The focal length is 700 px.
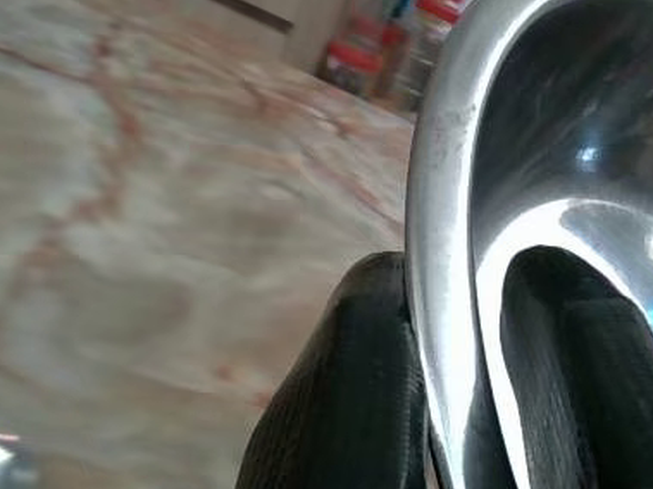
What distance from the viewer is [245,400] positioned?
0.303 m

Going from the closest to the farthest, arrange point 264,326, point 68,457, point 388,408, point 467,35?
point 388,408 → point 467,35 → point 68,457 → point 264,326

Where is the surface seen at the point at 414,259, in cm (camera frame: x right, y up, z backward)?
(1.0, -0.2, -7.8)

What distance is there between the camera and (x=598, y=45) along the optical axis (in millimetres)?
129

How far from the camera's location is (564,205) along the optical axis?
0.150m

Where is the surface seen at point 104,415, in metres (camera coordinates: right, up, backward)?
(-0.080, -0.062, -0.270)

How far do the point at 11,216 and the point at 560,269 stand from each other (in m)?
0.338

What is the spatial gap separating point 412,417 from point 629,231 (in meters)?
0.117

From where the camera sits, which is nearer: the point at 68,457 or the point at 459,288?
the point at 459,288

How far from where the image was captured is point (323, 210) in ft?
1.672

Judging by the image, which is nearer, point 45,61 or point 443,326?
point 443,326

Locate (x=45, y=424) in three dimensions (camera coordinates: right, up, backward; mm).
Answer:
(-96, -62, -258)

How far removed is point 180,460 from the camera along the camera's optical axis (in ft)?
0.861

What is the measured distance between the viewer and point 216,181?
19.13 inches

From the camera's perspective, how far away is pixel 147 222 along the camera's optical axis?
405 mm

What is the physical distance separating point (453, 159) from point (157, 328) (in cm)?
26.2

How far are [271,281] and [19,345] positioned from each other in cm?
14.0

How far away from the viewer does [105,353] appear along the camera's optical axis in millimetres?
300

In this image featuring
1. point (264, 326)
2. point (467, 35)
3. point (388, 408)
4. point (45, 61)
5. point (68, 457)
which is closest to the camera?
point (388, 408)

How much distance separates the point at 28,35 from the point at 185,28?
24.0 centimetres

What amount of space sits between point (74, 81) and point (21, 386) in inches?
13.25

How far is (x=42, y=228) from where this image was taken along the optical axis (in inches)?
14.36

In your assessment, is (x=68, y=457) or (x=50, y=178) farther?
(x=50, y=178)
